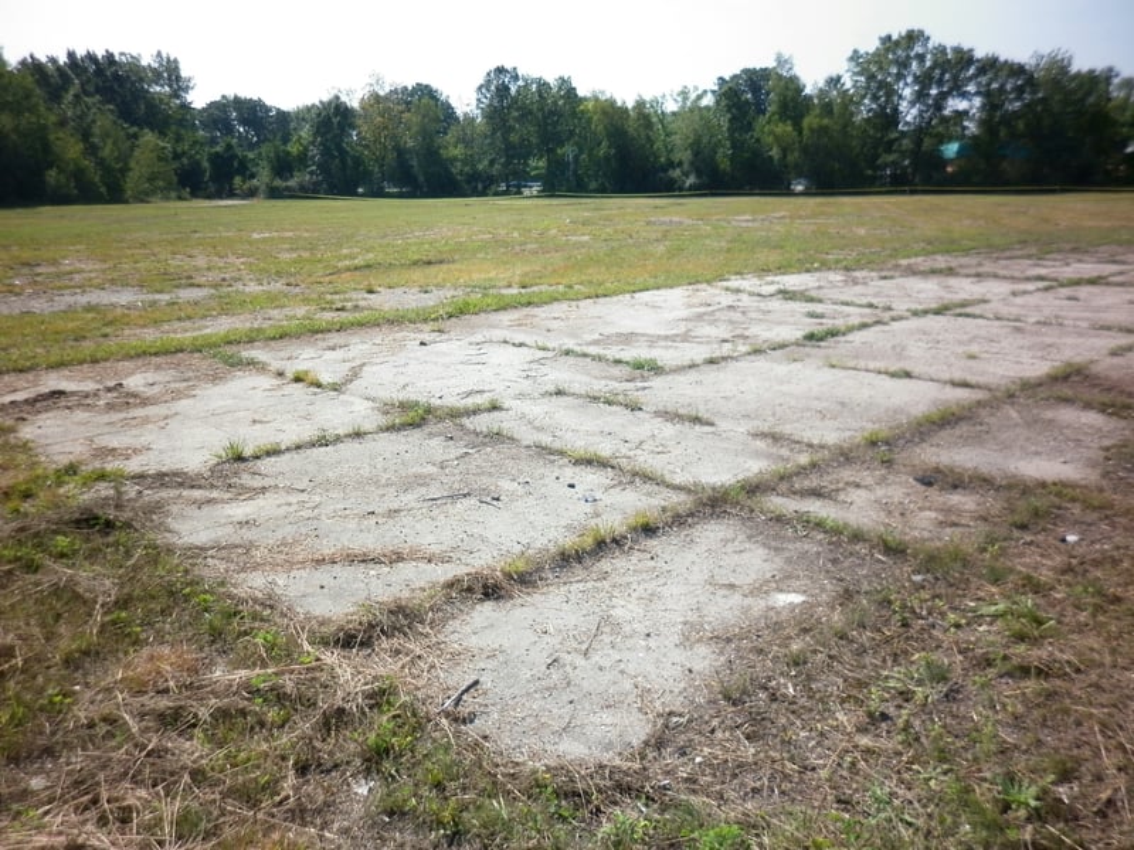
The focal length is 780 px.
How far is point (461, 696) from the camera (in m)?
2.801
